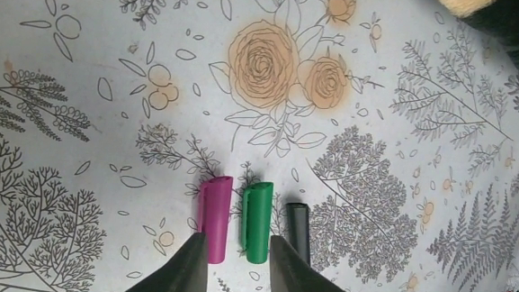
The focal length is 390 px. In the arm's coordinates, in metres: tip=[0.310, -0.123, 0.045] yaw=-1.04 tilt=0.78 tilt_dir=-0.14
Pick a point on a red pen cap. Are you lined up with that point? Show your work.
Red pen cap: at (217, 187)
Spot straight below the gripper: (202, 217)
Error right in the image ≈ 0.006 m
Error up in the image ≈ 0.014 m
Image right, in the arm's axes = (cos(yaw), sin(yaw)) = (cos(-1.04), sin(-1.04)) = (0.506, -0.862)
Image up, in the arm's axes = (-sin(yaw), cos(yaw)) = (0.862, 0.506)
Move = error right · image right + error up · image up = 0.006 · (0.506, -0.862) + 0.014 · (0.862, 0.506) = (0.015, 0.002) m
New position = tip + move = (0.310, -0.123) + (0.015, 0.002) = (0.325, -0.121) m
Distance to move = √(0.015² + 0.002²) = 0.015 m
Lined up (within 0.02 m)? 0.015 < 0.02, so yes
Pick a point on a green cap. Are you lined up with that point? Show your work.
Green cap: at (259, 194)
Spot straight below the gripper: (202, 217)
Error right in the image ≈ 0.029 m
Error up in the image ≈ 0.007 m
Image right, in the arm's axes = (cos(yaw), sin(yaw)) = (cos(-1.04), sin(-1.04)) = (0.506, -0.862)
Image up, in the arm's axes = (-sin(yaw), cos(yaw)) = (0.862, 0.506)
Move = error right · image right + error up · image up = 0.029 · (0.506, -0.862) + 0.007 · (0.862, 0.506) = (0.021, -0.021) m
New position = tip + move = (0.310, -0.123) + (0.021, -0.021) = (0.331, -0.144) m
Distance to move = √(0.021² + (-0.021)²) = 0.030 m
Lined up (within 0.02 m)? 0.030 ≥ 0.02, so no
